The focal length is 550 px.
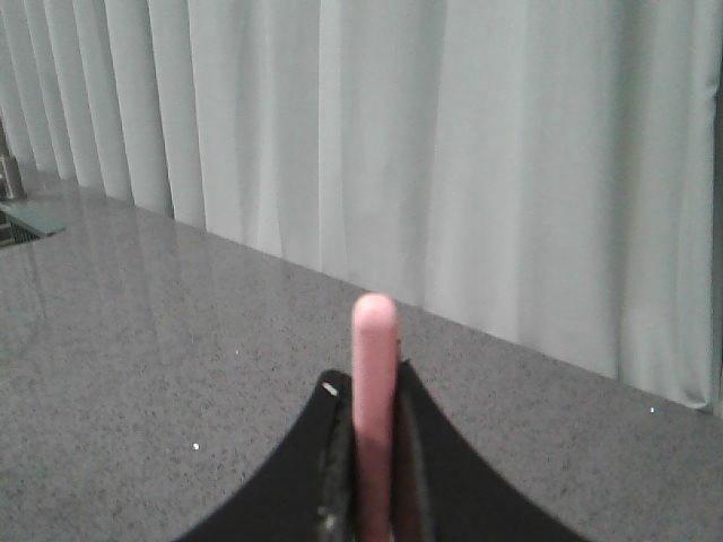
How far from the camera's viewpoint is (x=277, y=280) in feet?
2.724

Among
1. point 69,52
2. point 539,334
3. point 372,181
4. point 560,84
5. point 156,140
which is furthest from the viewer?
point 69,52

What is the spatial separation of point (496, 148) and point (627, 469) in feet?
1.117

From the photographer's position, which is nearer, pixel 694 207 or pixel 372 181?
pixel 694 207

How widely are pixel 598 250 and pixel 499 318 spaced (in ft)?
0.501

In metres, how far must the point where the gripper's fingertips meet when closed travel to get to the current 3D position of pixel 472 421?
0.453

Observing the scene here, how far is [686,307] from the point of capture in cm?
53.0

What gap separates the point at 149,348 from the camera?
657 mm

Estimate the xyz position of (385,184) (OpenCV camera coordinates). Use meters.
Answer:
(0.036, -0.094, 0.712)

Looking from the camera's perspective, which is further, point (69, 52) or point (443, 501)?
point (69, 52)

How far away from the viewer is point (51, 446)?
0.506 meters

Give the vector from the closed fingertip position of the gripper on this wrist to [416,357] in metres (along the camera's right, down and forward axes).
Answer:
(0.064, 0.082, 0.524)

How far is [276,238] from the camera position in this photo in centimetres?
90.9

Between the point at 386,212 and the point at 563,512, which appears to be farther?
the point at 386,212

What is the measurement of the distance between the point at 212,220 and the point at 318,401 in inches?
37.62

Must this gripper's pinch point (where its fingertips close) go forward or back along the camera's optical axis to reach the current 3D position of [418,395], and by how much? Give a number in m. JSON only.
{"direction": "back", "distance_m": 0.019}

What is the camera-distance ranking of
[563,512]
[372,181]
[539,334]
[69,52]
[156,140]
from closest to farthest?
[563,512] < [539,334] < [372,181] < [156,140] < [69,52]

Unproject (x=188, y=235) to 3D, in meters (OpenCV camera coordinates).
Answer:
(-0.308, -0.041, 1.011)

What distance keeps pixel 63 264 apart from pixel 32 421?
0.403m

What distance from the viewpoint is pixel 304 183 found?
82.0 centimetres

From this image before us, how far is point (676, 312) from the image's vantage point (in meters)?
0.547

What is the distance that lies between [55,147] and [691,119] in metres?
1.291

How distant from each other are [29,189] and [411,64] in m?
1.032

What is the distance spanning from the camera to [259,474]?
0.253 ft

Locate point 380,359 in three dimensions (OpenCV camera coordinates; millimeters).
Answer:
(4, 17, 92)

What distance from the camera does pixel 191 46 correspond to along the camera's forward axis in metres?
0.917

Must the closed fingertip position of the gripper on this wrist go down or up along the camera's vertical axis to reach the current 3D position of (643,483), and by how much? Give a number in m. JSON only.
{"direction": "down", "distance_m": 0.157}
